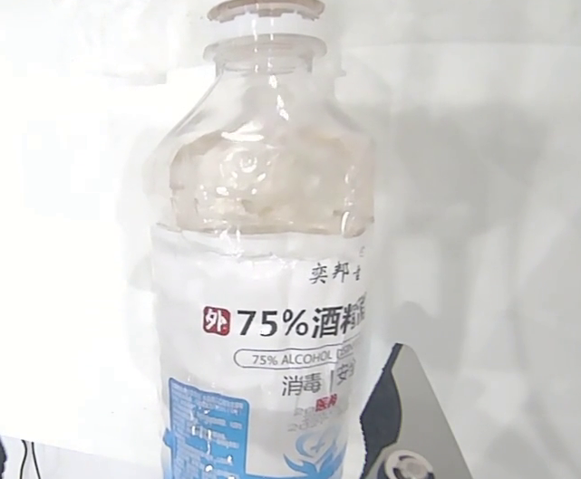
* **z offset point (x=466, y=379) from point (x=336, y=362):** 6.1 cm.
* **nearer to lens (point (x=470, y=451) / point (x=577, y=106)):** Point (x=577, y=106).
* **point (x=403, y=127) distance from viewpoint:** 15.7 cm.
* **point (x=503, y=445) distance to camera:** 17.7 cm.
